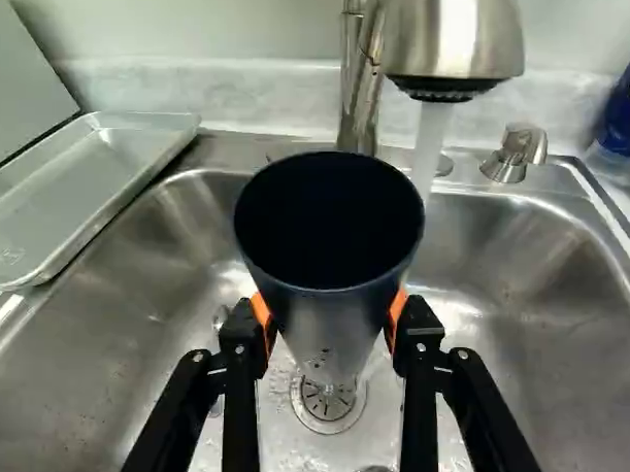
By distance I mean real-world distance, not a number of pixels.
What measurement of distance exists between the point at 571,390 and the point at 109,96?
2.541ft

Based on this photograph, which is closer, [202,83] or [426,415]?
[426,415]

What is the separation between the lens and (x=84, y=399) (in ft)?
0.907

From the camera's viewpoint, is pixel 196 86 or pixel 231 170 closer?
pixel 231 170

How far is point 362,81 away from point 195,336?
0.421 meters

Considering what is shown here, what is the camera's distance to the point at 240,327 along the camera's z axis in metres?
0.128

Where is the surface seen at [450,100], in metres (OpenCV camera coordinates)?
(0.050, -0.050, 0.089)

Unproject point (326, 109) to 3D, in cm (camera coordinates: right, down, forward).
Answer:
(1.8, -19.6, 38.7)

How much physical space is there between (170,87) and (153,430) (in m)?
0.480

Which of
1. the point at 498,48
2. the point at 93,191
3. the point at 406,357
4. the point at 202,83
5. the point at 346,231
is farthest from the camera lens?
the point at 202,83

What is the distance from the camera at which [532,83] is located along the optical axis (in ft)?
1.004

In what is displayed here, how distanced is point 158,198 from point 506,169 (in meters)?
0.452

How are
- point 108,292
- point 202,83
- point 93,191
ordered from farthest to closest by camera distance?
point 202,83 → point 93,191 → point 108,292

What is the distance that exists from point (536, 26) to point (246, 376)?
47.5 centimetres

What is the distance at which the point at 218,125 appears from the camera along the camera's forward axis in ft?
1.432

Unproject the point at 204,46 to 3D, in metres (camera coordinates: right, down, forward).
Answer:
(-0.163, -0.280, 0.377)

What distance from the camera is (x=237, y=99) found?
0.404 m

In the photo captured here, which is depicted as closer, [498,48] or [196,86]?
[498,48]

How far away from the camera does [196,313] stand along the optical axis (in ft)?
1.377

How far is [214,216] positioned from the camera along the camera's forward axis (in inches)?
15.72

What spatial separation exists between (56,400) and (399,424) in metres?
0.389

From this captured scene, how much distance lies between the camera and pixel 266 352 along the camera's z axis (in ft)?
0.464

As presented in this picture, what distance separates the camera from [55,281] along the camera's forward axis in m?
0.249
